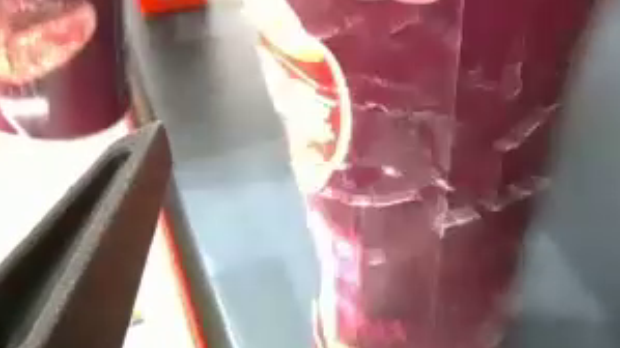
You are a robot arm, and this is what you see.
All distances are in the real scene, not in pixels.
Between the point at <451, 110> and the point at <81, 233>, how far is it? About 6.3 centimeters apart.
Q: distance between the point at <430, 129> and the point at <336, 110>? Roughly 1.7 centimeters in a straight line.
Judging from the image, how far is the point at <3, 77> from the point at <21, 102>? 1.1 centimeters
Tell me if the point at <430, 129> is beyond 21 centimeters from the camera. (Y/N) N.
If I'm looking through this camera, how far away is the point at <451, 110>? Looks like 11.8 centimeters.
Tell me the distance between the camera and the point at <21, 102>. I'd say 27.2 centimeters.
The point at <336, 110> or the point at <3, 77>: which one is farther away from the camera? That's the point at <3, 77>.
Quick one: depth of the point at <81, 233>? Estimated at 10.1 centimeters.
